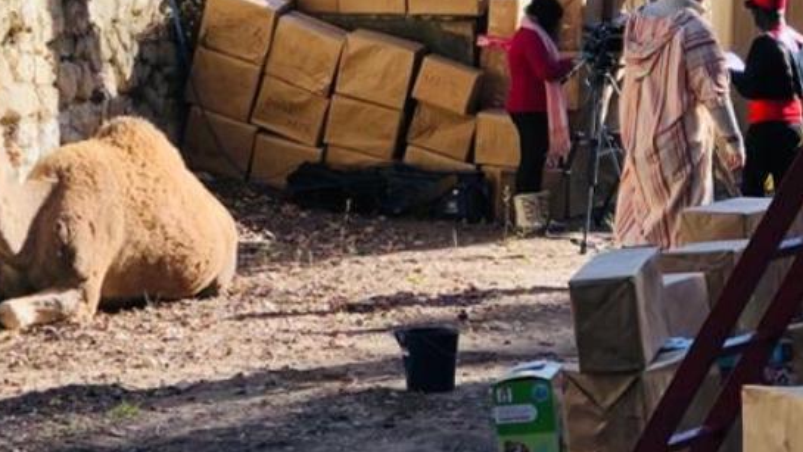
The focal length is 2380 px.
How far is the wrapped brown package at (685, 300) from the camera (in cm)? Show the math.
Edges: (686, 271), (686, 338)
True size ≈ 20.6 cm
Size in the image = 338 - 271 = 67 px
Depth = focal length · true size / size in the image = 2380 · 20.6 / 67 = 731.8 cm
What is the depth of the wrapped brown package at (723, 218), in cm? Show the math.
Edges: (679, 224), (764, 216)
True size ≈ 31.3 cm
Size in the image = √((764 - 679)² + (224 - 216)²) = 85 px
Depth = focal length · true size / size in the image = 2380 · 31.3 / 85 = 876.4 cm
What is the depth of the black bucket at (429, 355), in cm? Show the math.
Edges: (426, 324), (425, 394)
True size ≈ 31.2 cm
Size in the image = √((426 - 425)² + (394 - 324)²) = 70 px
Depth = focal length · true size / size in the image = 2380 · 31.2 / 70 = 1060.8 cm
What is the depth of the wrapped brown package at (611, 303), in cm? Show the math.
Edges: (616, 248), (616, 374)
True size ≈ 35.8 cm
Size in the image = 374 - 248 = 126 px
Depth = focal length · true size / size in the image = 2380 · 35.8 / 126 = 676.2 cm
